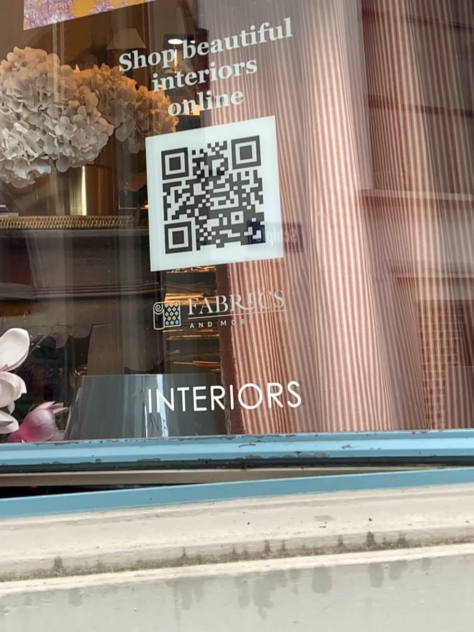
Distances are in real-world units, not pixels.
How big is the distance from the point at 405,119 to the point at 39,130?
2.21ft

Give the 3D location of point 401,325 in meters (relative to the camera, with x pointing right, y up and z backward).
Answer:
(0.25, -0.01, -1.16)

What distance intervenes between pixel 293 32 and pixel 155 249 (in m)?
0.43

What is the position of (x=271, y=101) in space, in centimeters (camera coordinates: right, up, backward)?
(6, 35, -126)

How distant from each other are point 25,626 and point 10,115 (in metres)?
1.03

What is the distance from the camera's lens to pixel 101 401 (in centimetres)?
120

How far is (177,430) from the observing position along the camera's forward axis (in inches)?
46.8

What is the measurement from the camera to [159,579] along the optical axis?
2.19 feet

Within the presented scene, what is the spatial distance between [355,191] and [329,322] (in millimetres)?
201

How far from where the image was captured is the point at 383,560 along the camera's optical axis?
69 cm

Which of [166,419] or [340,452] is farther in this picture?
[166,419]

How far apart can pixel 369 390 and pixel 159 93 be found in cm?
56

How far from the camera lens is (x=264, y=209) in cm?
109

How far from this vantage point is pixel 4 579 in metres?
0.66

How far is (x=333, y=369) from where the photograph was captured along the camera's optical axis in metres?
1.17

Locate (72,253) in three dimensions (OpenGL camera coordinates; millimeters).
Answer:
(-319, 122, -1492)

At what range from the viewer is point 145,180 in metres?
1.18

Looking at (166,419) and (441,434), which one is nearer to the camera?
(441,434)

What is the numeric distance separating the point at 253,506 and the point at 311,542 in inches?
3.5

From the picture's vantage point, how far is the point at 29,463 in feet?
3.79
